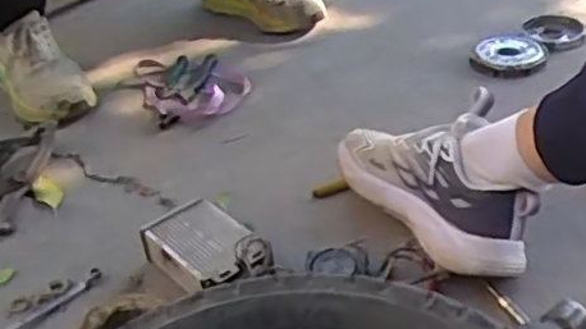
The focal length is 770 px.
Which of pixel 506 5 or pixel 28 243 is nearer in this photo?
pixel 28 243

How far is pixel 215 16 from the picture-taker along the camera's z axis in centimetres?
130.3

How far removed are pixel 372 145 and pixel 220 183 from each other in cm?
19.8

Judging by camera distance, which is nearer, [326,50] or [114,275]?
[114,275]

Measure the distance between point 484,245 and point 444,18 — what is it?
0.62m

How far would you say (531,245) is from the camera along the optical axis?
0.79 m

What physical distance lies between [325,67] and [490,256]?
1.666 feet

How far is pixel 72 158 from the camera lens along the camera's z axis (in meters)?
1.00

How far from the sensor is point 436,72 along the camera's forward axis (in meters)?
1.13

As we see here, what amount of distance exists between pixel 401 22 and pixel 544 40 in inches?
9.04

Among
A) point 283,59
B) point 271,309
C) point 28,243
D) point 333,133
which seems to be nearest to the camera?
point 271,309

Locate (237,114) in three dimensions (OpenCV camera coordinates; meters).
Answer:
(-0.076, -0.068, 1.043)

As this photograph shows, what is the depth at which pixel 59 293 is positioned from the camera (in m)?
0.80

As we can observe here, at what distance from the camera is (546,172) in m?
0.69

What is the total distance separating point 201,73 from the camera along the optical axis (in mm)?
1139

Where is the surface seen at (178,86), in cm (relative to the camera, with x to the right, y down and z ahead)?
(-16.5, -11.2, 110.1)

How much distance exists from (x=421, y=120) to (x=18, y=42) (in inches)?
22.51

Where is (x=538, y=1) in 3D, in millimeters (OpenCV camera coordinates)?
(405, -269, 1278)

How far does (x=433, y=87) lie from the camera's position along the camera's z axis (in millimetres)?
1090

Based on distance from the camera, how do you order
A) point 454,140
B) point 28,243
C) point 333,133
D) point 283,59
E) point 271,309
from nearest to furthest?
point 271,309, point 454,140, point 28,243, point 333,133, point 283,59

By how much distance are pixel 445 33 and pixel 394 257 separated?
0.55 m

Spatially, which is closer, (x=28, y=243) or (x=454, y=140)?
(x=454, y=140)

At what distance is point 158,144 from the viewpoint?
100.9 centimetres
